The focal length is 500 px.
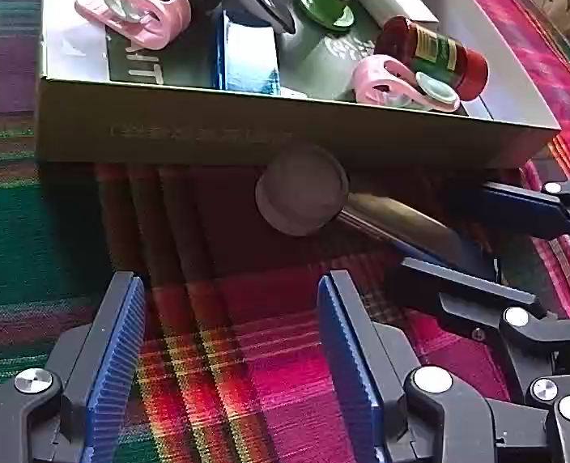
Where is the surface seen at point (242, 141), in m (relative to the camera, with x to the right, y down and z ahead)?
(-0.014, -0.029, 0.158)

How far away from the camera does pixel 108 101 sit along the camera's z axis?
124 millimetres

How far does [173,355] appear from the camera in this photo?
133mm

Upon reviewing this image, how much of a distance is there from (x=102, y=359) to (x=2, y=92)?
0.359 ft

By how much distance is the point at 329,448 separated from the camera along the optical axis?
0.453ft

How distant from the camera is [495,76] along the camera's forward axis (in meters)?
0.265

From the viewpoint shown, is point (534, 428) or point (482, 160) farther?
point (482, 160)

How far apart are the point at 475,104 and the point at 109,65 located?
20.3cm

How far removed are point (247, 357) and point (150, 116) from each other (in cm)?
7.5

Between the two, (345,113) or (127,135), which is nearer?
(127,135)

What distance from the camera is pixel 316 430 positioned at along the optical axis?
0.458ft

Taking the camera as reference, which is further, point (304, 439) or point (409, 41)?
point (409, 41)

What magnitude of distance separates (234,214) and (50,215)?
59 mm

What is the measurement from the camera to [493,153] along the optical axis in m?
0.227

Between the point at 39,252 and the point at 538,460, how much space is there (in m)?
0.130

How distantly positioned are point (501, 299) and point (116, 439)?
119 mm

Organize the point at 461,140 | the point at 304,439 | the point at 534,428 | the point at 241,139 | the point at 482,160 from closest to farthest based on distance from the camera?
the point at 534,428, the point at 304,439, the point at 241,139, the point at 461,140, the point at 482,160

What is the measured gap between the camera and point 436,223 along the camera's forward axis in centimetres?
18.9

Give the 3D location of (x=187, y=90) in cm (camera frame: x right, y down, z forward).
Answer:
(-2.6, -3.8, 13.0)

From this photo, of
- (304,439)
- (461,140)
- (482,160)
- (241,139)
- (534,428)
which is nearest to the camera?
(534,428)

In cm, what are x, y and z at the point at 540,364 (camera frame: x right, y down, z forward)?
(7.5, 4.1, 13.0)

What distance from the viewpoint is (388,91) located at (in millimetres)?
205

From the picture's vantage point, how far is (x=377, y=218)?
0.179 metres
